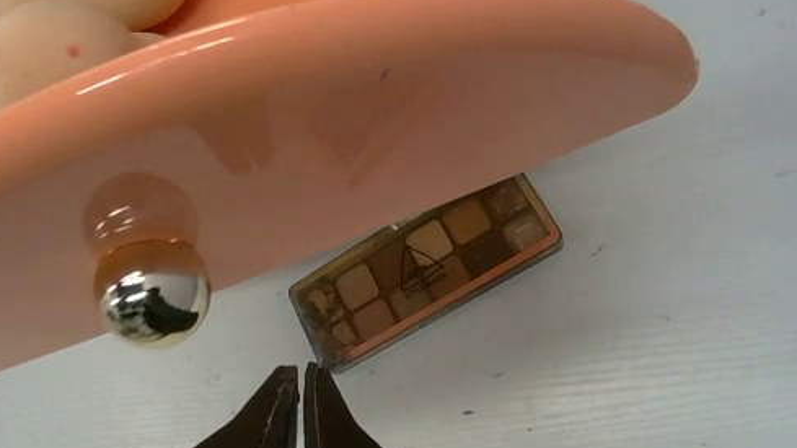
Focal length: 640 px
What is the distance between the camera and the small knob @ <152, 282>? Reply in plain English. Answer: From where the picture was taken, the small knob @ <152, 282> is about 12.1 centimetres away.
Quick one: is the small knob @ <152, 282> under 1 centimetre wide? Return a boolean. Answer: false
